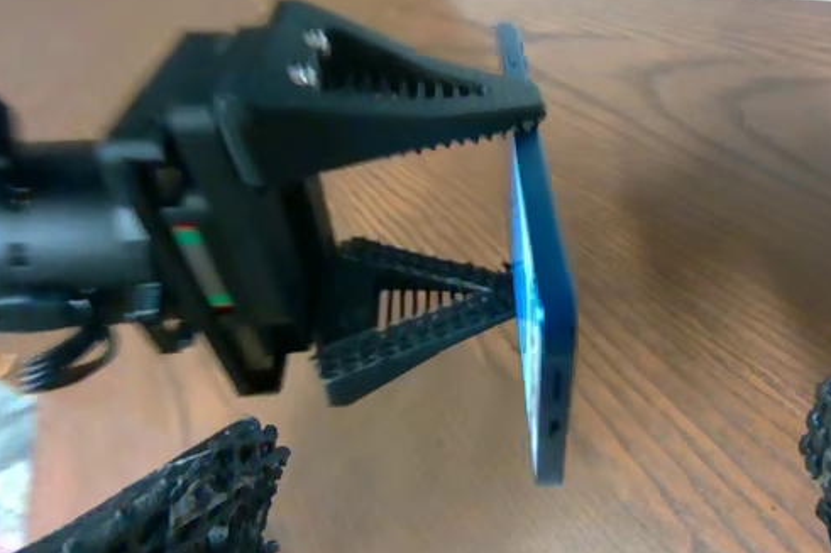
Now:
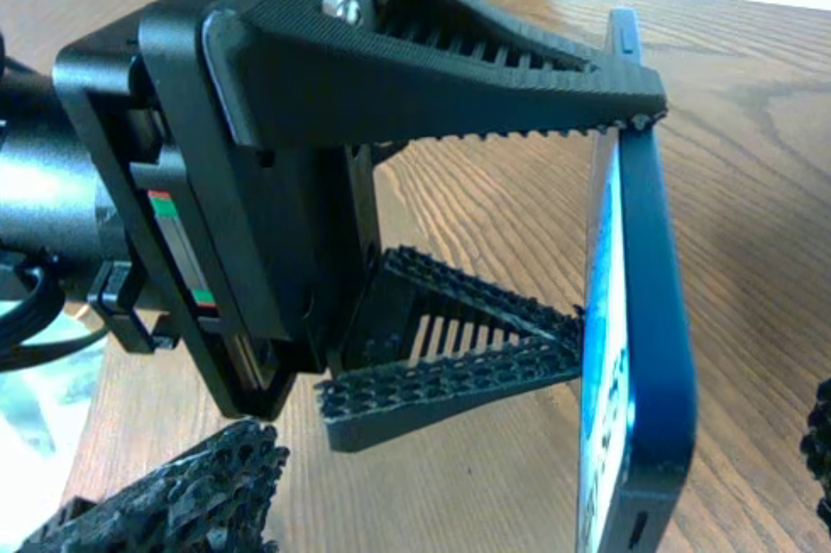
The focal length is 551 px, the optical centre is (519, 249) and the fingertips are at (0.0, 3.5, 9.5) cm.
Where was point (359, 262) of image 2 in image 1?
[323, 256]
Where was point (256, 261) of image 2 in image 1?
[262, 266]
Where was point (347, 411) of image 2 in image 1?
[340, 372]
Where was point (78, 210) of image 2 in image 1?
[110, 249]
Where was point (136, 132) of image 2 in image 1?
[158, 185]
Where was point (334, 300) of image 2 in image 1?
[307, 289]
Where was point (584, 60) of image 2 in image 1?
[482, 83]
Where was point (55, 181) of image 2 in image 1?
[85, 230]
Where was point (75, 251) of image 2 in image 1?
[109, 281]
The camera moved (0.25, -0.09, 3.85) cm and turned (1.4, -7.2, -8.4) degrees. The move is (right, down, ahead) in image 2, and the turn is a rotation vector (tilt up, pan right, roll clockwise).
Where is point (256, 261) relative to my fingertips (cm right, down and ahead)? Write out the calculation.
In image 1: (262, 266)
Lens distortion: small
Without the rotation = (262, 266) rotated by (-1.4, 7.2, 8.4) degrees = (341, 247)
Parallax in x = 341 - 256 = 85 px
Pixels from centre = 341 - 519 = -178 px
Depth = (focal length * move right - pixels from centre * move ahead) / parallax = (551 * 0.25 - (-178) * 3.85) / 85 = (137.75 - (-685.3)) / 85 = 823.05 / 85 = 9.7 cm
Right of the camera = (x - centre x) * depth / focal length = (256 - 519) * 9.7 / 551 = -4.6 cm
Down from the camera = (y - centre y) * depth / focal length = (261 - 249) * 9.7 / 551 = 0.2 cm
From the fingertips = (right, down, depth) - fingertips = (-4.6, 0.2, 9.7) - (0.0, 3.5, 9.5) = (-4.6, -3.3, 0.2) cm
Would the fingertips close on that exact spot? no
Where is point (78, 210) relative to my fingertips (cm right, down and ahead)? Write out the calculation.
In image 1: (110, 249)
Lens distortion: small
Without the rotation = (110, 249) rotated by (-1.4, 7.2, 8.4) degrees = (212, 212)
Parallax in x = 212 - 78 = 134 px
Pixels from centre = 212 - 519 = -307 px
Depth = (focal length * move right - pixels from centre * move ahead) / parallax = (551 * 0.25 - (-307) * 3.85) / 134 = (137.75 - (-1181.95)) / 134 = 1319.7 / 134 = 9.8 cm
Right of the camera = (x - centre x) * depth / focal length = (78 - 519) * 9.8 / 551 = -7.8 cm
Down from the camera = (y - centre y) * depth / focal length = (210 - 249) * 9.8 / 551 = -0.7 cm
From the fingertips = (right, down, depth) - fingertips = (-7.8, -0.7, 9.8) - (0.0, 3.5, 9.5) = (-7.8, -4.2, 0.3) cm
Would the fingertips close on that exact spot? no
